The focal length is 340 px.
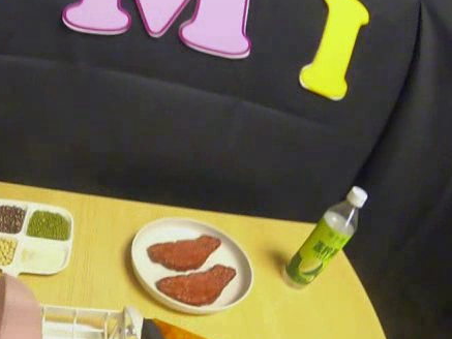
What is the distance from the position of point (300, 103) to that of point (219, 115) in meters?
0.207

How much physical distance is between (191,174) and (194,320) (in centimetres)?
37.8

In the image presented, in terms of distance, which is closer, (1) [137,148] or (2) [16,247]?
(2) [16,247]

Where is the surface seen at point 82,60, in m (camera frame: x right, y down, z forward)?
(-0.223, -0.215, 0.505)

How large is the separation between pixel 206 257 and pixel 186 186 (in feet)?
0.819

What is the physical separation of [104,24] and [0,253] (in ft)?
1.462

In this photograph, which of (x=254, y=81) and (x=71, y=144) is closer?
(x=71, y=144)

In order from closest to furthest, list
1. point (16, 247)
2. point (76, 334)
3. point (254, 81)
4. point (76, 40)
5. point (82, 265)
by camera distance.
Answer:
1. point (76, 334)
2. point (16, 247)
3. point (82, 265)
4. point (76, 40)
5. point (254, 81)

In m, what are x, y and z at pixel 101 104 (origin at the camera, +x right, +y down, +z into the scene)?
(-0.213, -0.134, 0.563)

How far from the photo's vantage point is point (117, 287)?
425mm

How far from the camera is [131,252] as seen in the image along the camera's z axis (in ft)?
1.511

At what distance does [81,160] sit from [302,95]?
50.9cm

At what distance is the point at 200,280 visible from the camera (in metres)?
0.481

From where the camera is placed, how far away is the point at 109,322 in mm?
355

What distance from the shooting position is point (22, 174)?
0.569 meters

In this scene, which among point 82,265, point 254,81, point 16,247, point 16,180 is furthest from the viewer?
point 254,81

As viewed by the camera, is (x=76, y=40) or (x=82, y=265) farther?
(x=76, y=40)

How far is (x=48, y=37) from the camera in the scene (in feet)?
1.500

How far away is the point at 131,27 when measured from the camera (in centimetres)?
50.9

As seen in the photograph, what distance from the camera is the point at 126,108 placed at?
58.6 cm

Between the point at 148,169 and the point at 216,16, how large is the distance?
37.0cm

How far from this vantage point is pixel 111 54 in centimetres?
52.1

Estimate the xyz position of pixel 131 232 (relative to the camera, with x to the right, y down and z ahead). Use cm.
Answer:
(-15.4, 12.0, 54.1)
